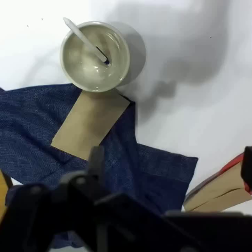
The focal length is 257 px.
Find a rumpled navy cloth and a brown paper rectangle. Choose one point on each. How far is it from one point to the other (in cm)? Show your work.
Rumpled navy cloth: at (27, 129), depth ≈ 57.1 cm
Brown paper rectangle: at (90, 121), depth ≈ 57.8 cm
Offset across the image ≈ 14.0 cm
Depth offset = 57.8 - 57.1 = 0.7 cm
Total distance = √(offset across the image² + depth offset²) = √(14.0² + 0.7²) = 14.0 cm
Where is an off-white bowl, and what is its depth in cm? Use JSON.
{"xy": [89, 74], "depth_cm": 53.7}
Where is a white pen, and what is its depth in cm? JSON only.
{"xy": [87, 42], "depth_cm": 46.5}
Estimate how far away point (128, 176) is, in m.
0.629
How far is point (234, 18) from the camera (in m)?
0.510
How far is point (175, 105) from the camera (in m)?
0.594
